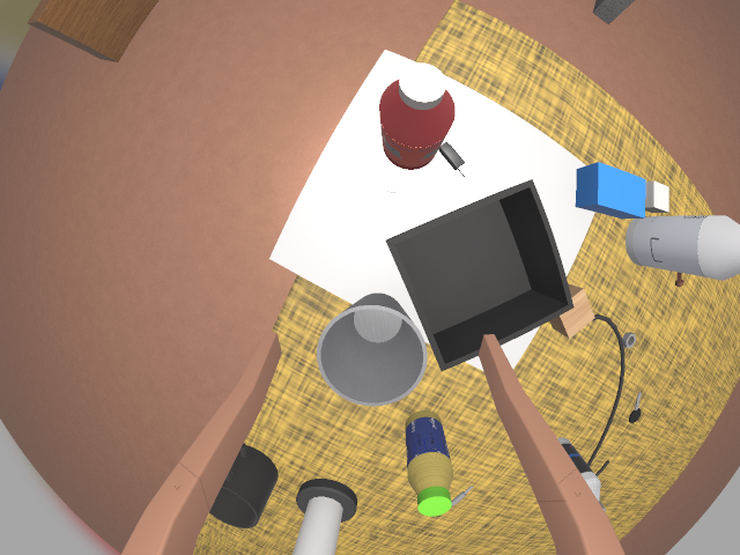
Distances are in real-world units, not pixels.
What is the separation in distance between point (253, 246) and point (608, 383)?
104.5 centimetres

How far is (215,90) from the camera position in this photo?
94.0cm

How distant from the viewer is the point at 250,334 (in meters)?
1.059

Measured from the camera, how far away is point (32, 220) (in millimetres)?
1097

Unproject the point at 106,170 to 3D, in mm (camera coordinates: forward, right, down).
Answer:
(1015, -1250, -508)

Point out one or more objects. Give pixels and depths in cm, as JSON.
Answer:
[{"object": "bottle", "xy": [415, 116], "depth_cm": 18.7}, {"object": "plug", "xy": [453, 158], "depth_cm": 29.2}, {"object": "cube", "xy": [575, 316], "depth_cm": 27.5}, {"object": "bin", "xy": [482, 273], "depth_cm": 31.3}, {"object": "cup", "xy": [372, 352], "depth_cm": 30.8}, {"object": "block", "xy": [611, 191], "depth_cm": 24.9}]

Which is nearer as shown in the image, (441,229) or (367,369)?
(367,369)

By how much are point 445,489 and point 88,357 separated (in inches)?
75.86

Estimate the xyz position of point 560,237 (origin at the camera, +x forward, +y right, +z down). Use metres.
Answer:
(0.304, 0.218, -0.046)

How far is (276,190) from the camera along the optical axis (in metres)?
0.981

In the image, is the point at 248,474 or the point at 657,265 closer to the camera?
the point at 657,265

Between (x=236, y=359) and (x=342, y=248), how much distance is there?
963 millimetres

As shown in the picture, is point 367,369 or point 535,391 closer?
point 367,369

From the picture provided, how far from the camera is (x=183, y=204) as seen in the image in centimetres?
101.0

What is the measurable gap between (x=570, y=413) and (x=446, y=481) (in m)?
0.229

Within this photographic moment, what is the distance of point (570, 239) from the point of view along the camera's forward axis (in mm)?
303

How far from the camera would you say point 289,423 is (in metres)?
0.358

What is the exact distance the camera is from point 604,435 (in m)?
0.328
